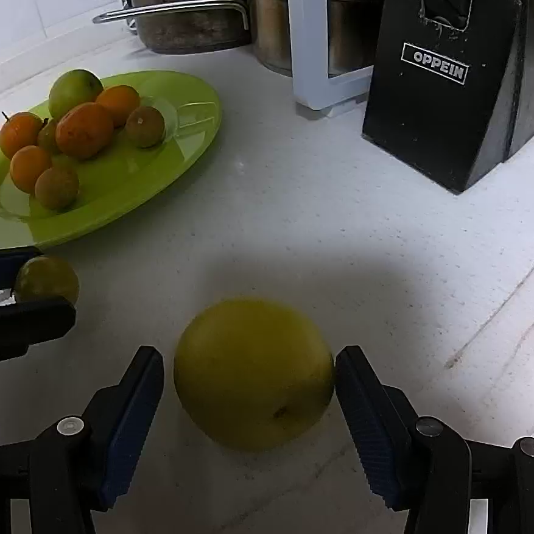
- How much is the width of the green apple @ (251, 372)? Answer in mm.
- The breadth of the green apple @ (251, 372) is about 46 mm.
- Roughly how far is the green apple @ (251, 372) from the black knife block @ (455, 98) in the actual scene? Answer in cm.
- The distance separating the green apple @ (251, 372) and the black knife block @ (455, 98) is roughly 17.2 cm.
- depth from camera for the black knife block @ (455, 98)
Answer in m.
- From the lens, the black knife block @ (455, 98) is about 0.165 m away.
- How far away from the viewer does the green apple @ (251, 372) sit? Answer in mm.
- Along the camera's viewing axis, the green apple @ (251, 372) is 95 mm out.
